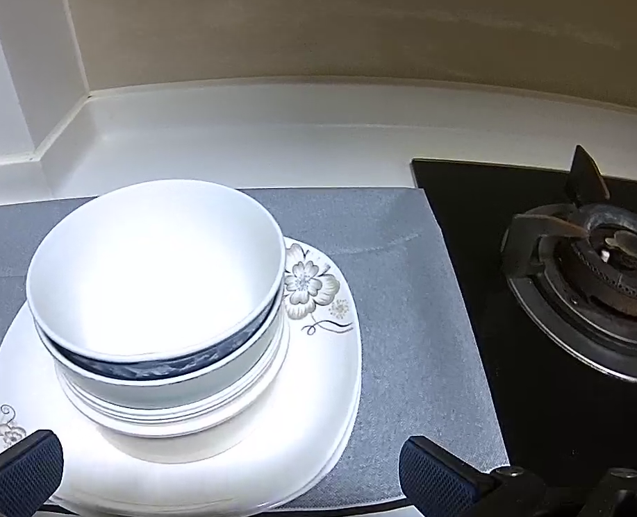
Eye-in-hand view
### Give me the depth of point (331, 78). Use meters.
0.562 m.

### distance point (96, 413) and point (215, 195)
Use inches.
4.7 in.

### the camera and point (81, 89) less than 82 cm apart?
Yes.

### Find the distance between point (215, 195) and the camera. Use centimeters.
25.1 cm.

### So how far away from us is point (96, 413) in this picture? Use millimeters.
213 mm.

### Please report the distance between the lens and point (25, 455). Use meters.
0.096 m.

